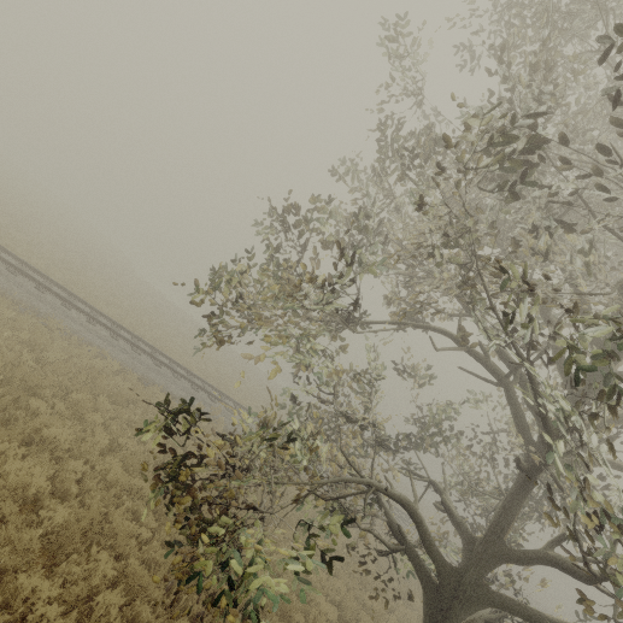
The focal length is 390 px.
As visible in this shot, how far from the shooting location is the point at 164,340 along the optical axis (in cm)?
2460

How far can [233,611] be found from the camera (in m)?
4.91

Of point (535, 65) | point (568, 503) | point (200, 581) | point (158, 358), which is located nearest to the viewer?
point (200, 581)

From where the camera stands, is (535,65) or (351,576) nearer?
(535,65)

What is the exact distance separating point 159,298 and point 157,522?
34167mm

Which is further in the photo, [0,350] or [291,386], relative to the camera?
[291,386]

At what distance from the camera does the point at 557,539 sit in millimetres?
6675

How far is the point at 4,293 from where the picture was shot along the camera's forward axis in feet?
45.8

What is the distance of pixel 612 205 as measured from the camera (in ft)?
26.6

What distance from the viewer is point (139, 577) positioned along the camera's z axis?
23.1ft

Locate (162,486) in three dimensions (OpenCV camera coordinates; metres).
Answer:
(-2.09, 2.45, 5.81)

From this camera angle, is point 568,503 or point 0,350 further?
point 0,350

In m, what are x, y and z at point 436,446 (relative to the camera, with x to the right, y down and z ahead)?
(3.62, 3.82, 11.06)

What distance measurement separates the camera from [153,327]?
84.7 feet

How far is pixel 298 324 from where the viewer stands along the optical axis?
6.15 meters

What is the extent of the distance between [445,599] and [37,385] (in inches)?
419

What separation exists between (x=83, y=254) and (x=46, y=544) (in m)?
27.7

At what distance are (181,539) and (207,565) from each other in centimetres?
531

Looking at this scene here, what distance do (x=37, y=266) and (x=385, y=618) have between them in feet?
67.6

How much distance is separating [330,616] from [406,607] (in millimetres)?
6781

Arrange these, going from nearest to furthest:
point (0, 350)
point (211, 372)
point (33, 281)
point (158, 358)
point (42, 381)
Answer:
point (42, 381) → point (0, 350) → point (33, 281) → point (158, 358) → point (211, 372)

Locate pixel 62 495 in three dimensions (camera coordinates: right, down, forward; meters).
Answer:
(-4.87, 3.59, 8.24)
